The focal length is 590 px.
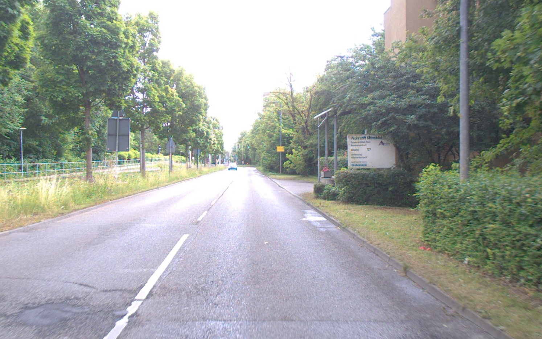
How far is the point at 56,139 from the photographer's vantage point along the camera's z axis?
60.4 metres

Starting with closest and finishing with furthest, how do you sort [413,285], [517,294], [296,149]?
[517,294]
[413,285]
[296,149]

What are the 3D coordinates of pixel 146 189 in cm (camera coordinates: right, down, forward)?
(-638, 99, 2995)

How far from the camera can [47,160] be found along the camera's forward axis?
56219 mm

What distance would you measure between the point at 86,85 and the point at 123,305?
19668 mm

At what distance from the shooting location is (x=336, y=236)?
41.0ft

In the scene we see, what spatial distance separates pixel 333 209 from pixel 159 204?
674 cm

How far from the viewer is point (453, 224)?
8.74 meters

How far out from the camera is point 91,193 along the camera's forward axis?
20559mm

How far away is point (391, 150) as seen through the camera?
22.6m

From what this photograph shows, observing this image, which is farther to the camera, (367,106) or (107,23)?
(107,23)

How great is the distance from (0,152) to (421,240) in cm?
4761

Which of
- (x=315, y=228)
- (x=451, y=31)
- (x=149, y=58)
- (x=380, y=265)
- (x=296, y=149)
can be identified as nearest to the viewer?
(x=380, y=265)

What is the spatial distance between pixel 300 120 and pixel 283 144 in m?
18.6

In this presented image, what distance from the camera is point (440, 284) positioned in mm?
7175

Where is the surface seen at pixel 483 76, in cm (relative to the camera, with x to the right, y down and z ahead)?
(364, -152, 1010)

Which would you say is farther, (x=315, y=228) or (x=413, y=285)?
(x=315, y=228)

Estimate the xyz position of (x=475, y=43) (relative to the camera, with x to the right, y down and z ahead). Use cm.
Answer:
(326, -193, 943)

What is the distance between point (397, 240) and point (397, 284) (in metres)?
3.31

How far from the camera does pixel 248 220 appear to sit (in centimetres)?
1604

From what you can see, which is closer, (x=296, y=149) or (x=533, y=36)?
(x=533, y=36)

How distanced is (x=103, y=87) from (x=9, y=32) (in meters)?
12.0

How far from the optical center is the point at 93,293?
6970 millimetres
